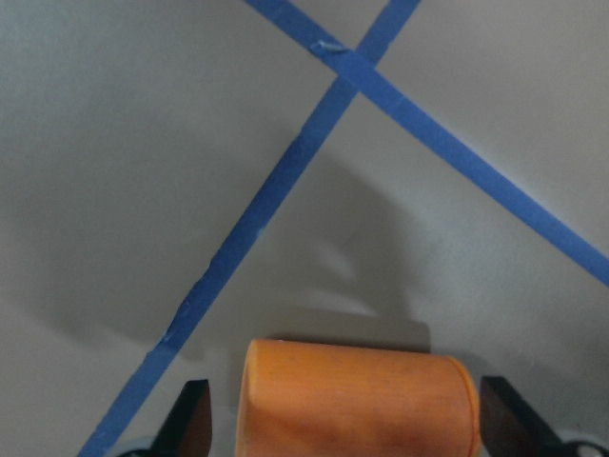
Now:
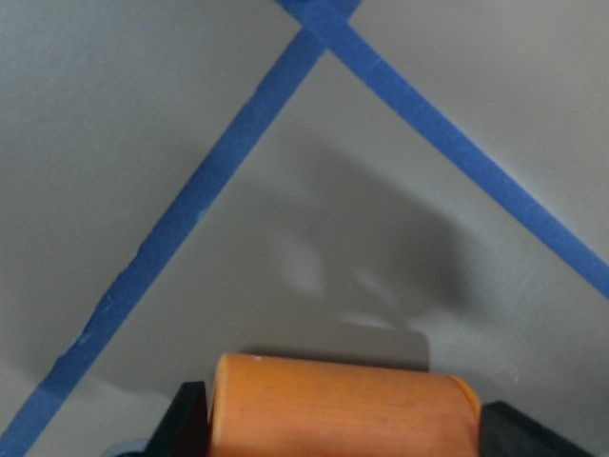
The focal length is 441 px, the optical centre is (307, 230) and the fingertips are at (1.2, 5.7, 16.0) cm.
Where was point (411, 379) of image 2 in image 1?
[410, 356]
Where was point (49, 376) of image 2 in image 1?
[142, 366]
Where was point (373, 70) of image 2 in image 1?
[398, 107]
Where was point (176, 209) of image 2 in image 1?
[240, 229]
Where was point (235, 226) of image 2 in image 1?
[287, 239]
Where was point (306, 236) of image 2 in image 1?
[346, 245]
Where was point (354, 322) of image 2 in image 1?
[378, 315]
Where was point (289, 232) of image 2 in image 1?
[332, 243]
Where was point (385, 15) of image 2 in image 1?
[406, 61]
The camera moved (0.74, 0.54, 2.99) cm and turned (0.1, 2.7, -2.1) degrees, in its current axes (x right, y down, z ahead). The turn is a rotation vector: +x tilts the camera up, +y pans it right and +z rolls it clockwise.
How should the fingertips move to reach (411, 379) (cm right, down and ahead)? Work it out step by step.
Same point in image 1: (410, 356)
Lens distortion: too large to triangulate
Depth ≈ 14.5 cm
Right of the camera = (x − centre x) × depth ÷ focal length = (411 − 307) × 14.5 ÷ 441 = 3.4 cm
Down from the camera = (y − centre y) × depth ÷ focal length = (379 − 230) × 14.5 ÷ 441 = 4.9 cm
Offset = (right, down, depth) − fingertips = (3.4, 4.9, 14.5) − (1.2, 5.7, 16.0) = (2.2, -0.8, -1.5) cm
Between the fingers? maybe
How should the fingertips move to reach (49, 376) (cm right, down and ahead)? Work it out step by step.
Same point in image 1: (142, 366)
Lens distortion: small
Corrected for the turn = (142, 366) rotated by (-0.1, -2.7, 2.1) degrees = (113, 363)
Shift in x = 113 − 49 = 64 px
Pixels from centre = 113 − 307 = -194 px
Depth = (focal length × move right − pixels from centre × move ahead) ÷ shift = (441 × 0.74 − (-194) × 2.99) ÷ 64 = (326.34 − (-580.06)) ÷ 64 = 906.4 ÷ 64 = 14.2 cm
Right of the camera = (x − centre x) × depth ÷ focal length = (49 − 307) × 14.2 ÷ 441 = -8.3 cm
Down from the camera = (y − centre y) × depth ÷ focal length = (376 − 230) × 14.2 ÷ 441 = 4.7 cm
Offset = (right, down, depth) − fingertips = (-8.3, 4.7, 14.2) − (1.2, 5.7, 16.0) = (-9.5, -1.0, -1.8) cm
Between the fingers? no
